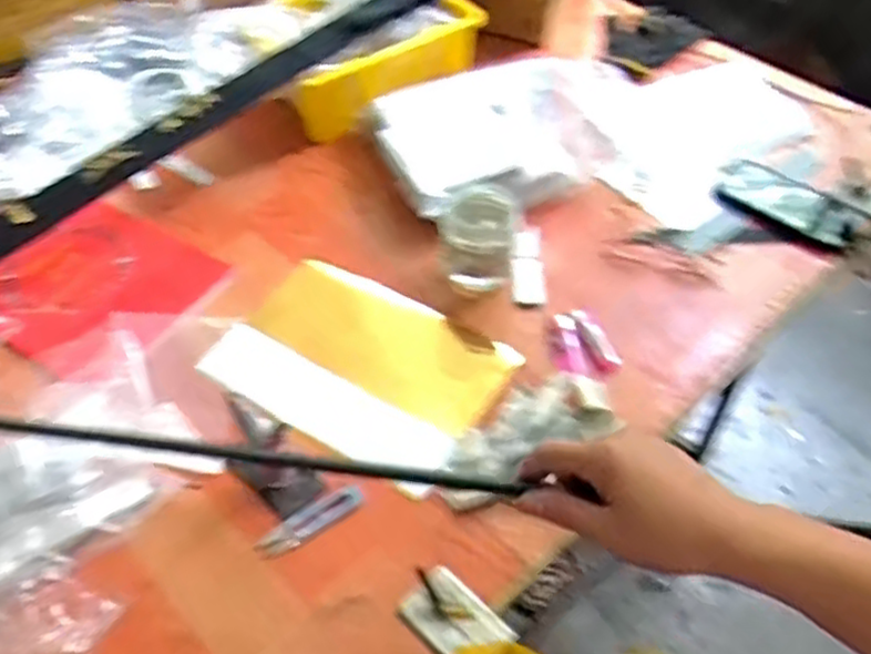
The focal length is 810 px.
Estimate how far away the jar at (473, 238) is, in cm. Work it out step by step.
Endpoints: (480, 183), (480, 294)
True span ~ 12.2 cm
Span in the image = 294 - 183 = 111 px
Distance from the camera = focal length * true span / span in the image = 810 * 12.2 / 111 = 89.0 cm
